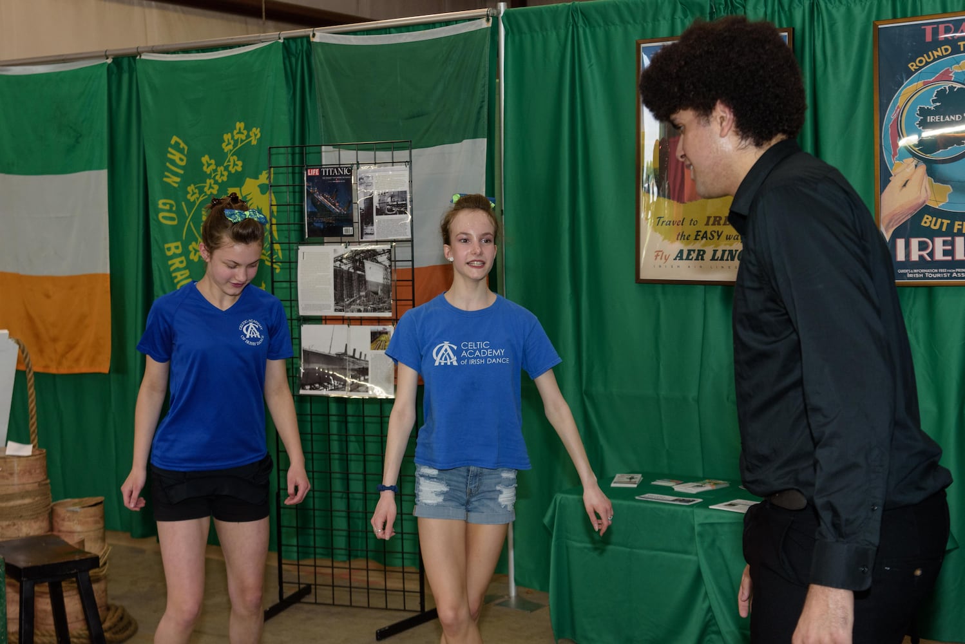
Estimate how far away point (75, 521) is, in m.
3.602
